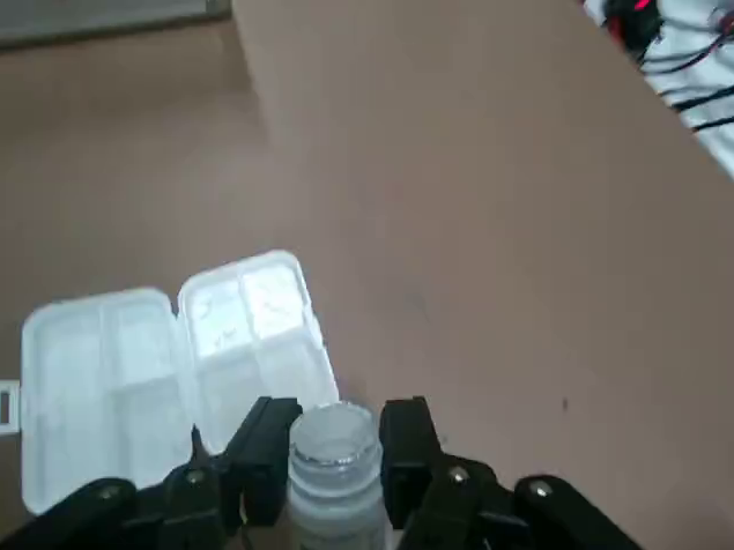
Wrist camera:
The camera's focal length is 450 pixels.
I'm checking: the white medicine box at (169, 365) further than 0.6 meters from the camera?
no

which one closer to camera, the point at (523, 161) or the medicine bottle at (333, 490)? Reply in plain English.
Depth-wise, of the point at (523, 161) and the medicine bottle at (333, 490), the nearer is the medicine bottle at (333, 490).

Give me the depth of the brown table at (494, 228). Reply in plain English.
The estimated depth of the brown table at (494, 228) from the camera is 0.32 meters.

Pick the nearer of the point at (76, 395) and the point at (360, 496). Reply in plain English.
Weighing the point at (76, 395) against the point at (360, 496) for camera distance, the nearer is the point at (360, 496).

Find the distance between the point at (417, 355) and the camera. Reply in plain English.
The scene depth at the point at (417, 355) is 0.27 meters.

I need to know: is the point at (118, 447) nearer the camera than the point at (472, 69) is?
yes

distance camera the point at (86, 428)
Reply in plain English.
The estimated depth of the point at (86, 428) from the camera is 0.23 meters.

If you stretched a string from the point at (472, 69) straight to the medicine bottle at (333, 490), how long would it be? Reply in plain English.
The segment joining the point at (472, 69) and the medicine bottle at (333, 490) has a length of 0.38 meters.

